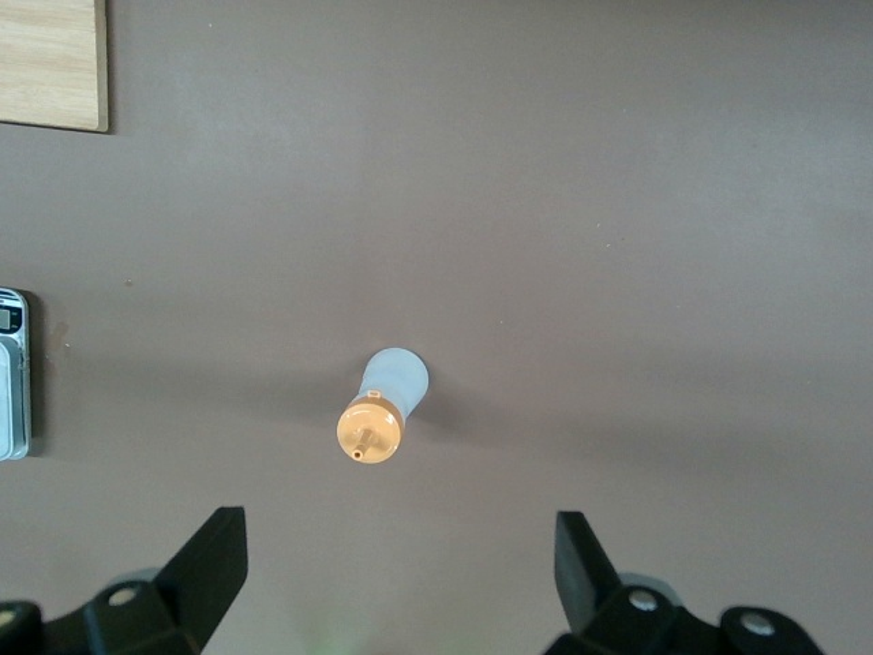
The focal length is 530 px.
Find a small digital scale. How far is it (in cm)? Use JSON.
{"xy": [14, 306], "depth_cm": 57.7}
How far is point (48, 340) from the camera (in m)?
0.605
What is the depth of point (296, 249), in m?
0.564
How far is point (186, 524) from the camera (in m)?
0.645
